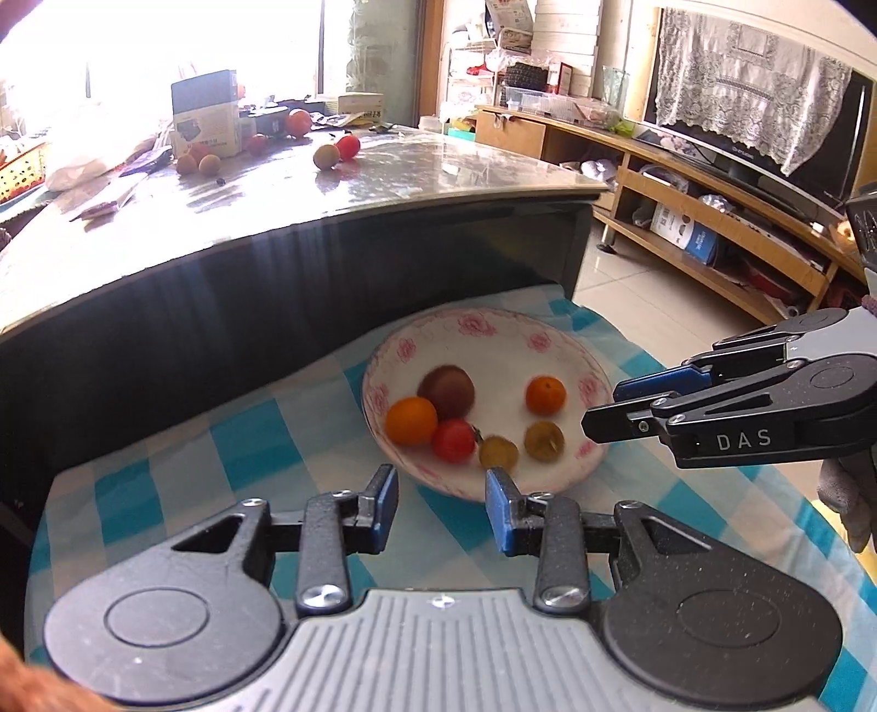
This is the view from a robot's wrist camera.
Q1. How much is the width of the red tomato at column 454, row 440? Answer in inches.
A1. Roughly 1.1 in

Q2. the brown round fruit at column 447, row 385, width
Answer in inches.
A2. Roughly 1.3 in

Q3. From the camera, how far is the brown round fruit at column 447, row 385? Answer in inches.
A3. Roughly 10.7 in

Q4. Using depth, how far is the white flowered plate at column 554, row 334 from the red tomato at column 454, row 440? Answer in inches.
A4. Roughly 5.4 in

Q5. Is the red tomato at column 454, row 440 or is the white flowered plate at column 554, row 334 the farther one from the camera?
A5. The white flowered plate

